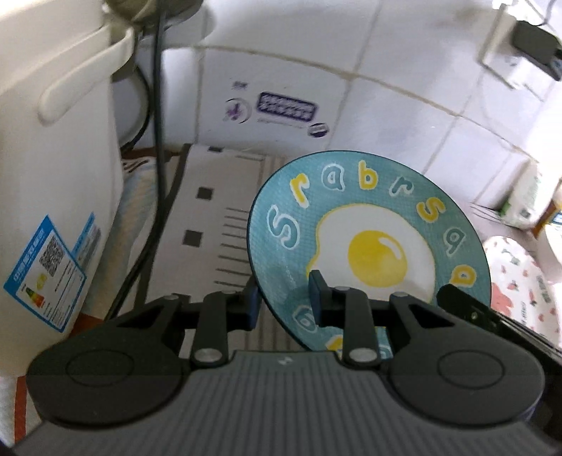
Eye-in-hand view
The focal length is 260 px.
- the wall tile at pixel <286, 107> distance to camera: 27 cm
